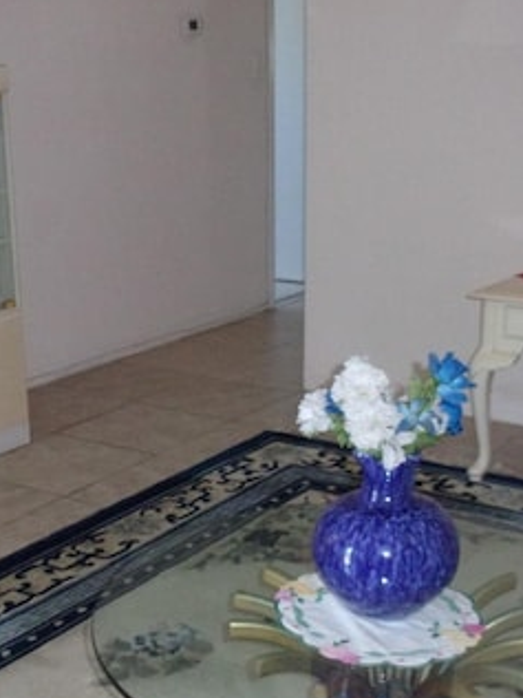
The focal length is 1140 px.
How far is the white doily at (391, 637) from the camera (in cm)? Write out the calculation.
Edges: (275, 612), (481, 636)
Real size: about 33.0 cm
Size in the image = sqrt((481 - 275)^2 + (636 - 612)^2) = 207 px
Depth = focal length * real size / size in the image = 1140 * 33.0 / 207 = 181.7 cm
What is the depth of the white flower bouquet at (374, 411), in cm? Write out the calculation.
Edges: (296, 415), (466, 407)
Real size: about 26.4 cm
Size in the image = sqrt((466 - 296)^2 + (415 - 407)^2) = 170 px
Depth = focal length * real size / size in the image = 1140 * 26.4 / 170 = 177.0 cm
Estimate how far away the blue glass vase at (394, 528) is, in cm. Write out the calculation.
Edges: (374, 459), (375, 618)
Real size: about 25.0 cm
Size in the image = sqrt((375 - 374)^2 + (618 - 459)^2) = 159 px
Depth = focal length * real size / size in the image = 1140 * 25.0 / 159 = 179.2 cm
